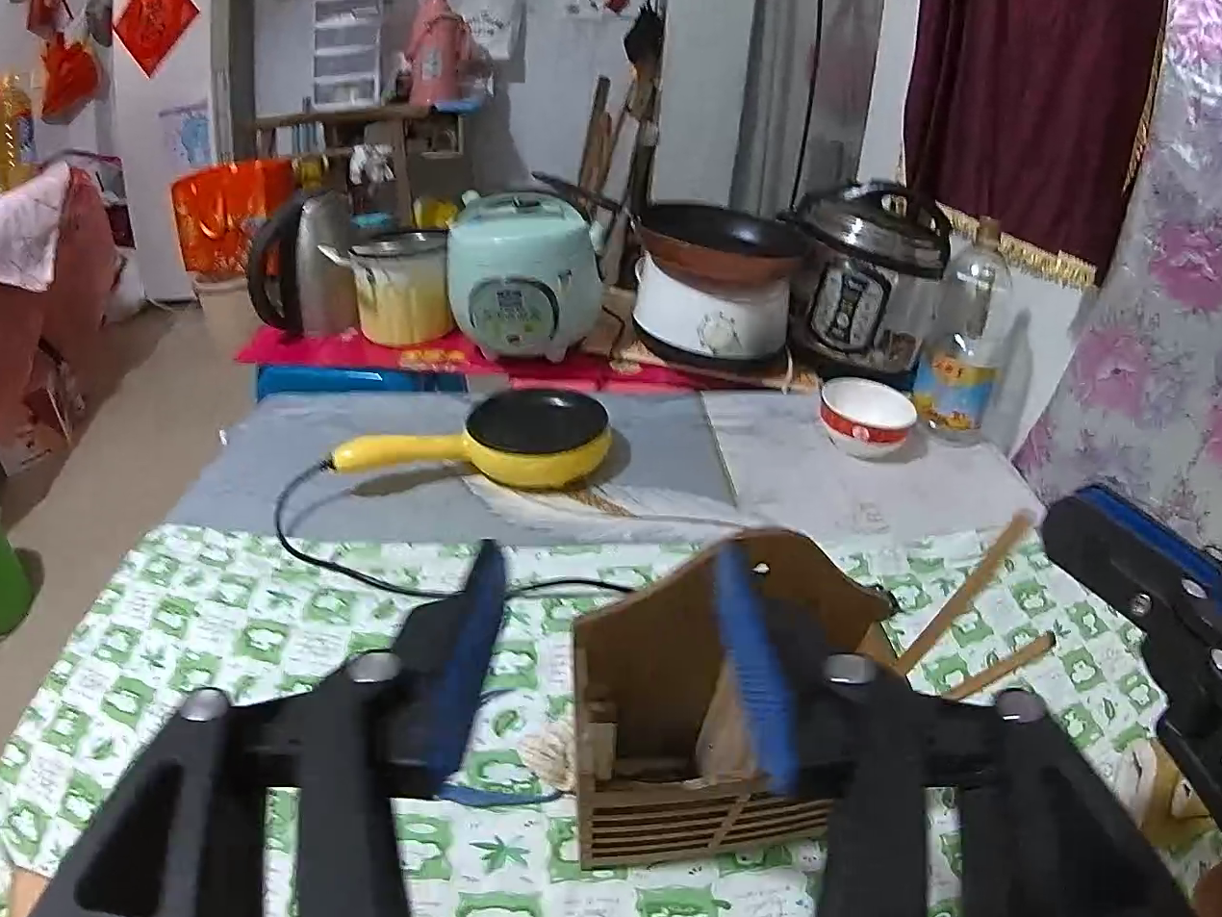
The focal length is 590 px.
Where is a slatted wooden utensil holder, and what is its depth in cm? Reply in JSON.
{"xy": [647, 657], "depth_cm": 23.2}
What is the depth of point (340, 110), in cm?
159.1
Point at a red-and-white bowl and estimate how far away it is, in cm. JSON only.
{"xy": [865, 418], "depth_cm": 64.2}
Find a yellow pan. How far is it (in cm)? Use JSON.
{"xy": [528, 440], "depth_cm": 57.9}
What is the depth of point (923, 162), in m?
0.84
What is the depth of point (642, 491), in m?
0.59
